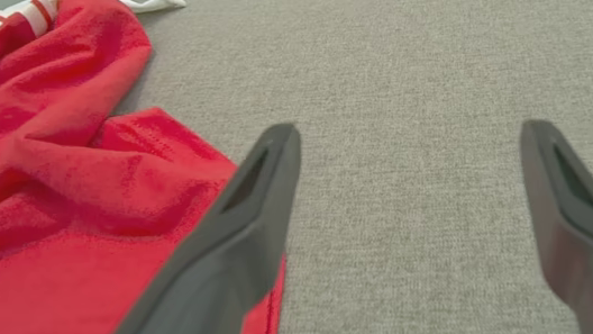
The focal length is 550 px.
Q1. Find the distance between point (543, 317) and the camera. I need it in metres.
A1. 0.167 metres.

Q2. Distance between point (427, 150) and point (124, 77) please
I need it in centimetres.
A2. 16.6 centimetres.

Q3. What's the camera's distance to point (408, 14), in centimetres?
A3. 32.5 centimetres.

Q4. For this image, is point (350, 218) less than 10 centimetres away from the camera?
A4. No.

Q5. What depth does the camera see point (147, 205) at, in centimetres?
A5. 22.7 centimetres.

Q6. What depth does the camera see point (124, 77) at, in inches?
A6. 11.8 inches.

